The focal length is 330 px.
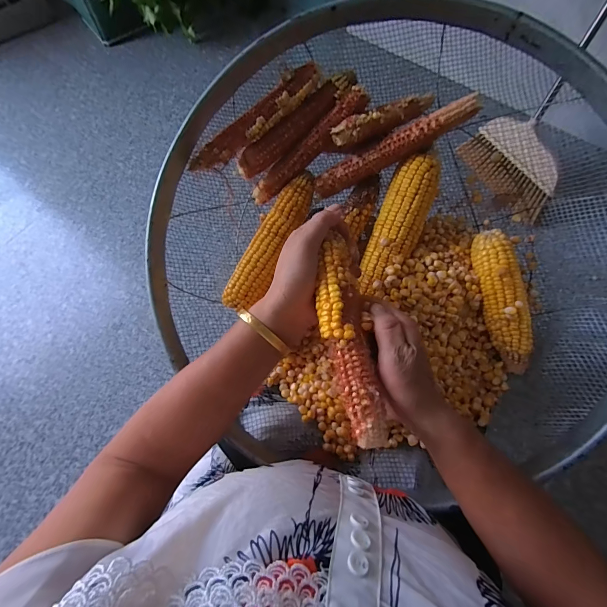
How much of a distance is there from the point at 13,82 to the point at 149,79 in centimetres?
48.1

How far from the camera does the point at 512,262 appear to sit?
358 mm

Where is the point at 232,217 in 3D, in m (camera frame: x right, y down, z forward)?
(-0.093, -0.113, 0.437)

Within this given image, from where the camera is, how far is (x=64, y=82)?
1.139 m

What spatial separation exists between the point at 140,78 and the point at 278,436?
1.302 m

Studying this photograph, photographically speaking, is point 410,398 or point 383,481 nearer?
point 410,398

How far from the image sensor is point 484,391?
0.388 meters

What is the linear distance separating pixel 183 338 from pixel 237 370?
118 mm

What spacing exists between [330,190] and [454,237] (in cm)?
16.4

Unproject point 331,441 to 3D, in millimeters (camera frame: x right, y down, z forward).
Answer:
(32, 157, 377)

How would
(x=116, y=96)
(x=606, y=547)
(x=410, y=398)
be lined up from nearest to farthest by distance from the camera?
(x=410, y=398), (x=606, y=547), (x=116, y=96)

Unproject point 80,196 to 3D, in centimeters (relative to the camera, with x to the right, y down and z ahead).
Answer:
(-66.1, -31.8, 98.9)

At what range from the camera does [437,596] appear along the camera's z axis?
7.72 inches

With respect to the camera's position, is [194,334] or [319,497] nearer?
[319,497]

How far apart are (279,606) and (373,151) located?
15.72 inches

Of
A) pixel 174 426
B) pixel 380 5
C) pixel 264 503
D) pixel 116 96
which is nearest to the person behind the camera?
pixel 264 503

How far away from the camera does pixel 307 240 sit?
28.6 cm

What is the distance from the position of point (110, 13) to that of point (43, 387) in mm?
1161

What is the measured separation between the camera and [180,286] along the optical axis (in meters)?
0.398

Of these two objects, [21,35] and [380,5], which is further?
[21,35]

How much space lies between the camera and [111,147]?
104.1 centimetres

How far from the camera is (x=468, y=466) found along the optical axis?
10.30 inches

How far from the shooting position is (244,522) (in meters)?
0.208
